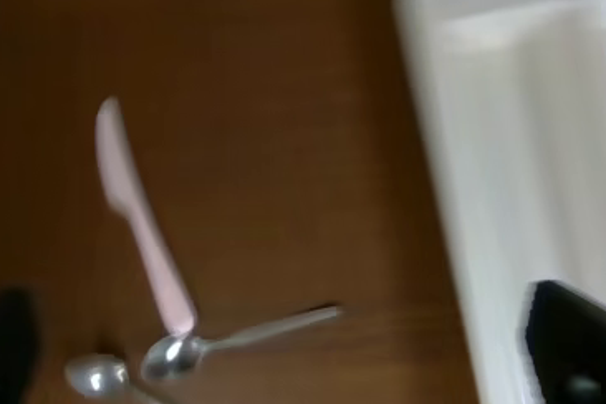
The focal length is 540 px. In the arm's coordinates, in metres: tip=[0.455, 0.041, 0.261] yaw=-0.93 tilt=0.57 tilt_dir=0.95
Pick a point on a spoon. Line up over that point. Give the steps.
Spoon: pixel (177, 351)
Spot straight below the gripper: (362, 207)
Error right in the picture ≈ -0.128 m
Error up in the picture ≈ -0.103 m
Picture right, in the arm's axes = (cos(yaw), sin(yaw)) = (cos(-0.93), sin(-0.93)) = (0.598, -0.802)
Picture up, in the arm's axes = (-sin(yaw), cos(yaw)) = (0.802, 0.598)
Move = error right × picture right + error up × picture up = -0.128 × (0.598, -0.802) + (-0.103) × (0.802, 0.598) = (-0.159, 0.041) m
Target = tip + move = (0.455, 0.041) + (-0.159, 0.041) = (0.296, 0.082) m
Distance to move = √((-0.159)² + 0.041²) = 0.164 m
Lined up before moving (within 0.02 m)? 0.164 ≥ 0.02, so no
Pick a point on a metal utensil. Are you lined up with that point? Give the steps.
Metal utensil: pixel (123, 187)
Spot straight below the gripper: (362, 207)
Error right in the picture ≈ -0.172 m
Error up in the picture ≈ 0.011 m
Picture right, in the arm's axes = (cos(yaw), sin(yaw)) = (cos(-0.93), sin(-0.93)) = (0.598, -0.802)
Picture up, in the arm's axes = (-sin(yaw), cos(yaw)) = (0.802, 0.598)
Move = error right × picture right + error up × picture up = -0.172 × (0.598, -0.802) + 0.011 × (0.802, 0.598) = (-0.094, 0.145) m
Target = tip + move = (0.455, 0.041) + (-0.094, 0.145) = (0.361, 0.186) m
Distance to move = √((-0.094)² + 0.145²) = 0.173 m
Lined up (within 0.02 m)? 0.173 ≥ 0.02, so no
